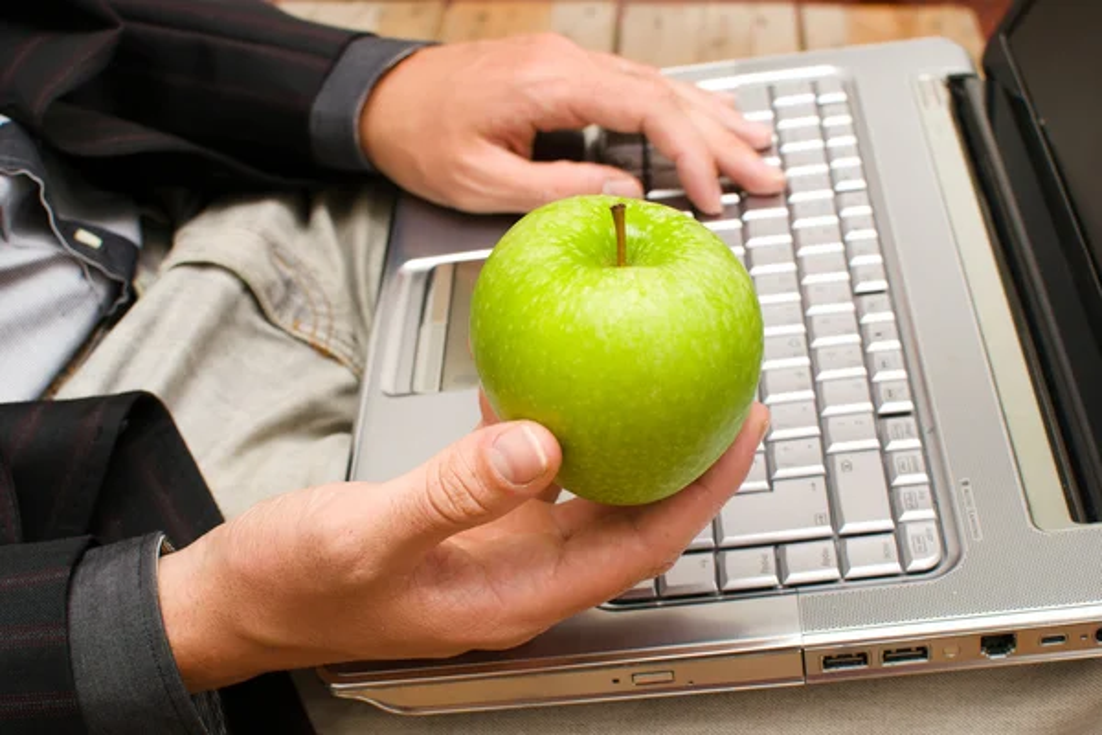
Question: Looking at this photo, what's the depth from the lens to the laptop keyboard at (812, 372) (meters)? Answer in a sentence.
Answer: The distance between the lens and the laptop keyboard at (812, 372) is 0.615 meters.

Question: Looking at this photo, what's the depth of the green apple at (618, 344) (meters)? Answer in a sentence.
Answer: The distance between the lens and the green apple at (618, 344) is 0.486 meters.

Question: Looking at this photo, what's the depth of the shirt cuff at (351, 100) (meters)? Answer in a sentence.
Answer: The distance between the lens and the shirt cuff at (351, 100) is 0.719 meters.

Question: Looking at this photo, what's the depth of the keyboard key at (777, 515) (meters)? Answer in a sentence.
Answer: The distance between the lens and the keyboard key at (777, 515) is 0.575 meters.

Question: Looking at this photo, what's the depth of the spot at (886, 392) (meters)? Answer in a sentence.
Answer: The distance between the lens and the spot at (886, 392) is 0.602 meters.

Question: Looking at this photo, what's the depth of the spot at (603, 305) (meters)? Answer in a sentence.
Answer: The distance between the lens and the spot at (603, 305) is 0.489 meters.

